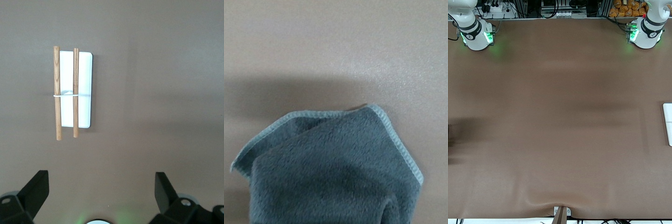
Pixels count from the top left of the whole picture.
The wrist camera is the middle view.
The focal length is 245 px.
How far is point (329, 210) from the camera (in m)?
0.169
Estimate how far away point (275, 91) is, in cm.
18.7
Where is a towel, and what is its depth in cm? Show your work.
Location: (327, 200)
Opposite edges: (249, 209), (418, 195)
Apparent size = √((418 − 249)² + (209 − 195)²) = 170 px
Physical size ≈ 12.5 cm
Distance = focal length × physical size / apparent size = 245 × 12.5 / 170 = 18.0 cm
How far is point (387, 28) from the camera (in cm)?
17.2
